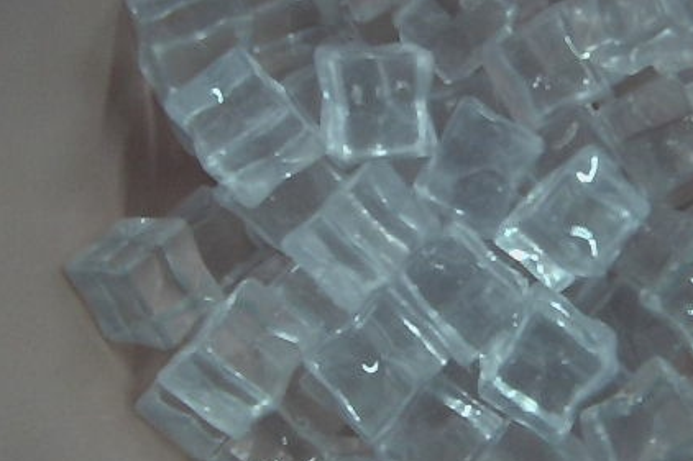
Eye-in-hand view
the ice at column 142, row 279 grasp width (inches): 1.0
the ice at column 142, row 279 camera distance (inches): 6.4
